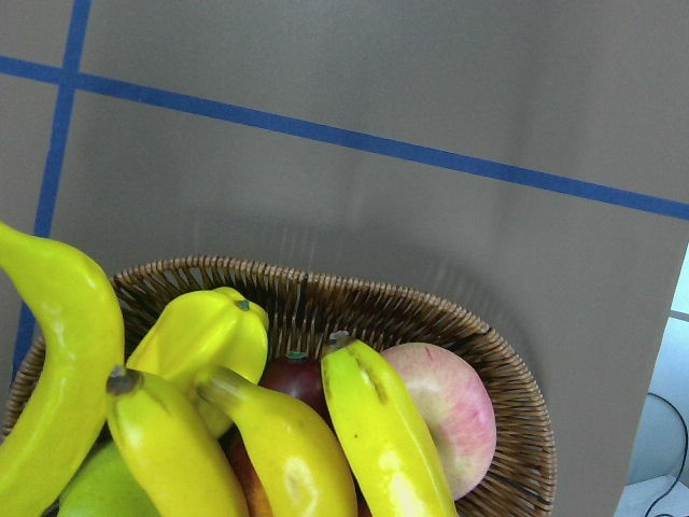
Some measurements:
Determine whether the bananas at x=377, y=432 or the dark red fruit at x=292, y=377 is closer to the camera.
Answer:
the bananas
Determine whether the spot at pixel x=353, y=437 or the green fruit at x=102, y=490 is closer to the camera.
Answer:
the spot at pixel x=353, y=437
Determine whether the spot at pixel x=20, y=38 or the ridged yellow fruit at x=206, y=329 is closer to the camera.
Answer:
the ridged yellow fruit at x=206, y=329
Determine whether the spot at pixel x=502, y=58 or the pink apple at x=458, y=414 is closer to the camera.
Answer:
the pink apple at x=458, y=414
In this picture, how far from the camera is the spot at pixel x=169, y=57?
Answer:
around 29.9 centimeters
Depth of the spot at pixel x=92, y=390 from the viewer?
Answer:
around 24.7 centimeters
